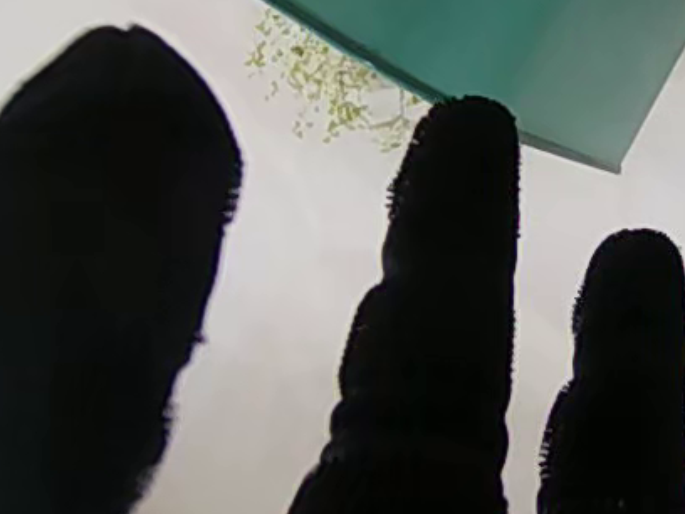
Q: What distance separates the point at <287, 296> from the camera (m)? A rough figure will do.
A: 0.80 m
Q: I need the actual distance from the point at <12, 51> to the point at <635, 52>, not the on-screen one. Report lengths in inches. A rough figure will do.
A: 30 in
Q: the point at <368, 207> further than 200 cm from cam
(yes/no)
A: no
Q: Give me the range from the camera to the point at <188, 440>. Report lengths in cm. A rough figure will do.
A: 85 cm
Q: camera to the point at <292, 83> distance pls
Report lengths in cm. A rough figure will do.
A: 80 cm
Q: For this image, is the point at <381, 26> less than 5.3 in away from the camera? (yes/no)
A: no
